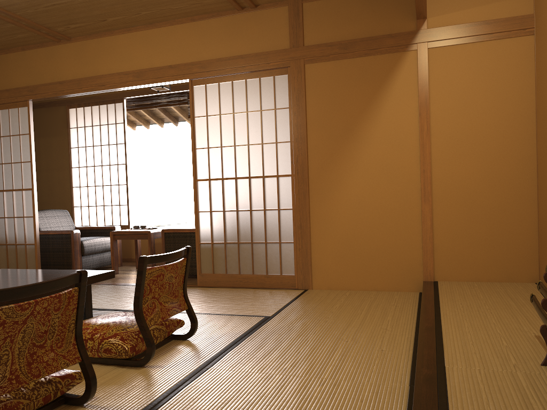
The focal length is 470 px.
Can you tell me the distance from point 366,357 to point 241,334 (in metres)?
0.80

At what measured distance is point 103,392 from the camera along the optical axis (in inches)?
79.2

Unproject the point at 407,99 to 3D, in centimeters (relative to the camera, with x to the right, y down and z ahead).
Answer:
(107, -92, 380)

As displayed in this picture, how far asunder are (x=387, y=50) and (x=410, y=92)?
15.1 inches

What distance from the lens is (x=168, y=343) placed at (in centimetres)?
270

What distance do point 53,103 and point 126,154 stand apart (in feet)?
4.78

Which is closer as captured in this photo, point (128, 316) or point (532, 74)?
point (128, 316)

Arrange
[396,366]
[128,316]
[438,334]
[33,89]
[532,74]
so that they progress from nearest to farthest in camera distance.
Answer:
[396,366] < [438,334] < [128,316] < [532,74] < [33,89]

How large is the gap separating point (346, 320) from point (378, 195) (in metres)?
1.27

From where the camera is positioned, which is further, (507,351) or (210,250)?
(210,250)

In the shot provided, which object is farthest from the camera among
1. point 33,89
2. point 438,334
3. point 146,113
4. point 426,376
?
point 146,113

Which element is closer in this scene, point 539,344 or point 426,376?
point 426,376

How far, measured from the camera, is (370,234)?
12.9 ft

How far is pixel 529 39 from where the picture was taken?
3.51m

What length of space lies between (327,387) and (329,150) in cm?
240

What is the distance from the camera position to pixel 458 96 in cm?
368

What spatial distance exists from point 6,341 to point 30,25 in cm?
384

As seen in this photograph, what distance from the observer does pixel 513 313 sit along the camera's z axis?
107 inches

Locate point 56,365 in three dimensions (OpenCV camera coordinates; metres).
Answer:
(-0.80, 0.56, 1.74)

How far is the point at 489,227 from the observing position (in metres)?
3.65

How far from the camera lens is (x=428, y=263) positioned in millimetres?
3791

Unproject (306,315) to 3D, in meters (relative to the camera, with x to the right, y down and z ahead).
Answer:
(0.22, 0.69, 3.22)

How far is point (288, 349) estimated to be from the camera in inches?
98.4
